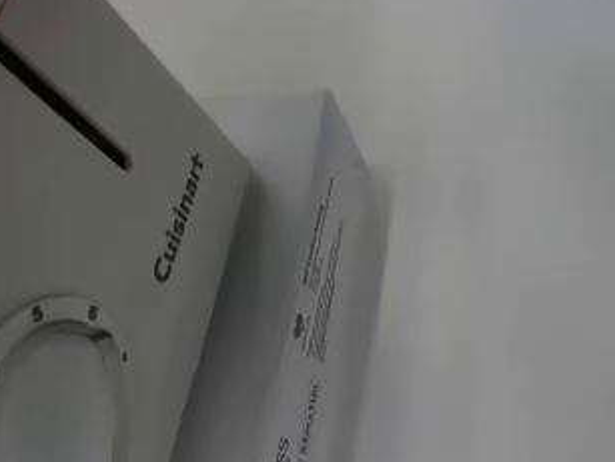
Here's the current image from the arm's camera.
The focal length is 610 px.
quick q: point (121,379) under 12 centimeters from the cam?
No.
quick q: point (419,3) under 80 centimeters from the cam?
Yes.
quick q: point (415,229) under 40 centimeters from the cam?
Yes.
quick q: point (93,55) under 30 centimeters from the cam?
Yes.
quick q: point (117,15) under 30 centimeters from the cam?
Yes.
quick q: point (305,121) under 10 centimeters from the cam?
No.
